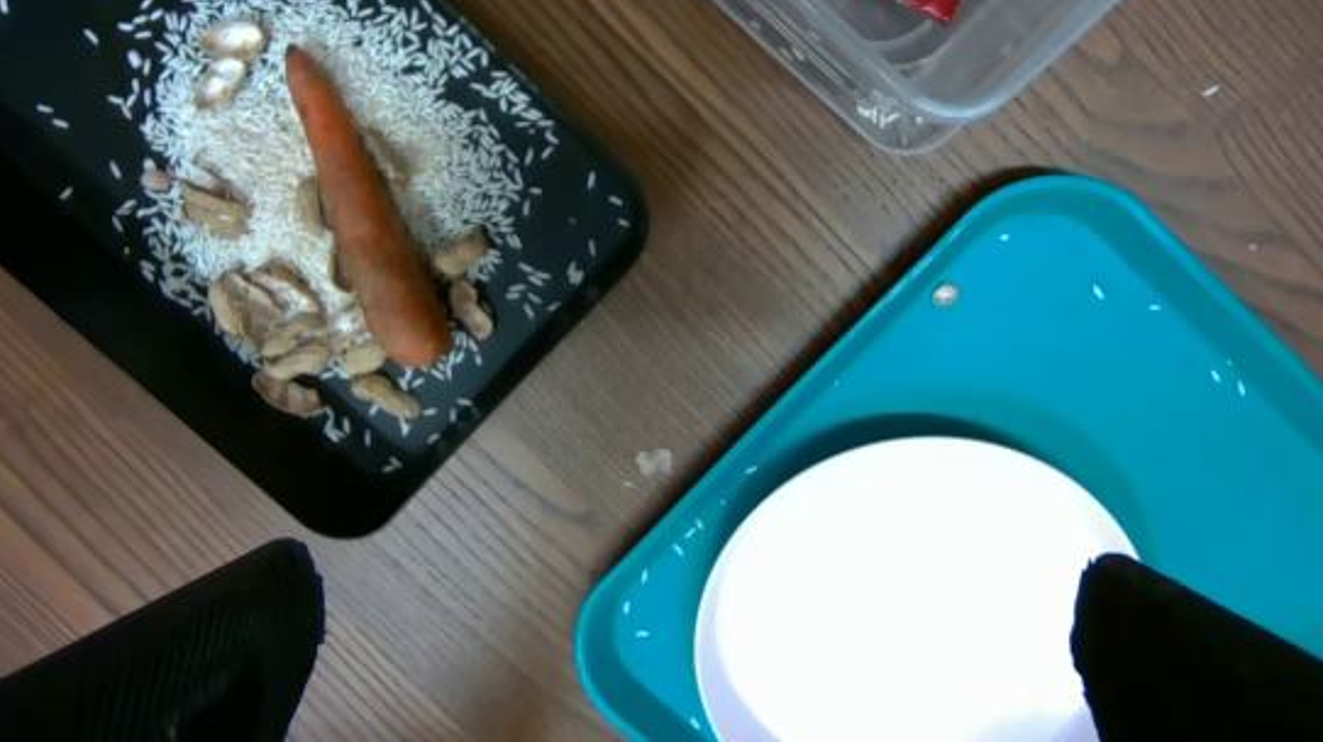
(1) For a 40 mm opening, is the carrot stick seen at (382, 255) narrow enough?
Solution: Yes
